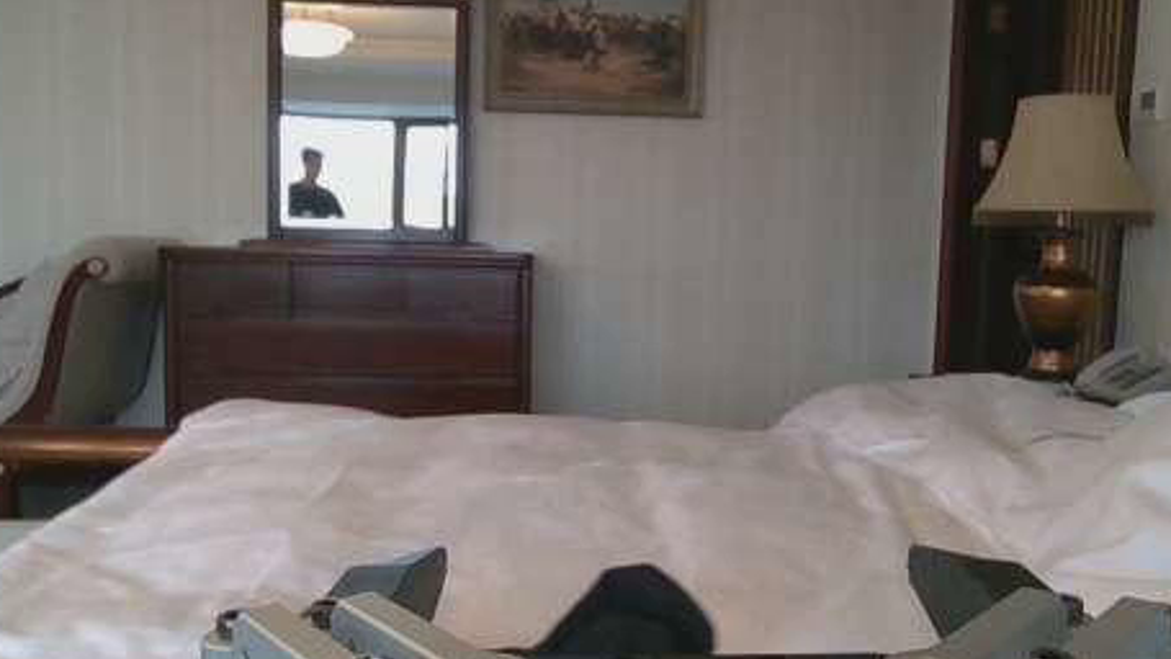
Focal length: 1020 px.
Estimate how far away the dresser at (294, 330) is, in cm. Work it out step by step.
Actual span: about 113.1 cm
Opposite edges: (165, 336), (528, 320)
Span in pixels = sqrt((528 - 165)^2 + (336 - 320)^2) = 363 px
Distance from the camera = focal length * actual span / span in pixels = 1020 * 113.1 / 363 = 317.8 cm
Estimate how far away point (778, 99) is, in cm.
378.6
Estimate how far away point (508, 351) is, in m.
3.279
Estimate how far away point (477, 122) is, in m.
3.674
